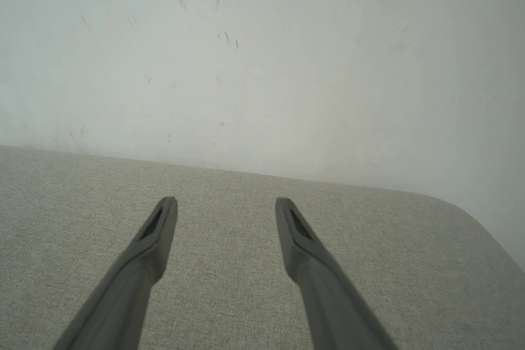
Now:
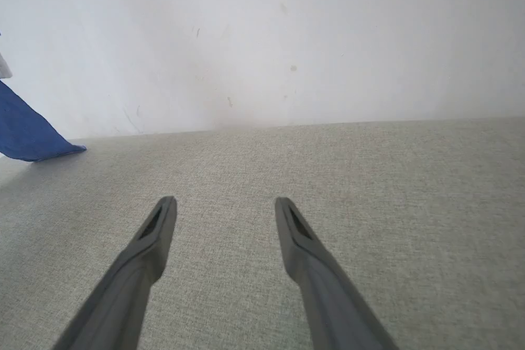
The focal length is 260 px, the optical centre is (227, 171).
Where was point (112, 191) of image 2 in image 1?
[55, 207]
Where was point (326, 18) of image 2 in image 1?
[249, 94]
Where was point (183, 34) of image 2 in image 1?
[137, 78]
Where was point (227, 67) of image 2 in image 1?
[170, 111]
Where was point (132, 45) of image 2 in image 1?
[88, 74]
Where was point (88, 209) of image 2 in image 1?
[32, 220]
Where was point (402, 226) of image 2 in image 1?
[260, 252]
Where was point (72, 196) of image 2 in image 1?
[15, 207]
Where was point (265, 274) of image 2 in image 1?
[169, 278]
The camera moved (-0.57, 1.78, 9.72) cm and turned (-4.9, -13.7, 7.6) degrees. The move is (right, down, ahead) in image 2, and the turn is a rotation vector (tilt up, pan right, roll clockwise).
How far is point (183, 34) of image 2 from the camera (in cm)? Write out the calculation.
Match in image 1: (137, 78)
Lens distortion: small
With the camera's turn undone = (137, 78) rotated by (4.9, 13.7, -7.6) degrees = (188, 67)
Shift in y = 67 - 34 = 33 px
Pixels from centre = 67 - 171 = -104 px
Depth = (focal length * move down - pixels from centre * move ahead) / shift = (260 * 1.78 - (-104) * 9.72) / 33 = (462.8 - (-1010.88)) / 33 = 1473.68 / 33 = 44.7 cm
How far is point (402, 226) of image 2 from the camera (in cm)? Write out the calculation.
Match in image 1: (260, 252)
Lens distortion: small
With the camera's turn undone = (260, 252) rotated by (4.9, 13.7, -7.6) degrees = (334, 223)
Shift in x = 334 - 402 = -68 px
Pixels from centre = 334 - 227 = 107 px
Depth = (focal length * move right - pixels from centre * move ahead) / shift = (260 * (-0.57) - 107 * 9.72) / (-68) = (-148.2 - 1040.04) / (-68) = -1188.24 / (-68) = 17.5 cm
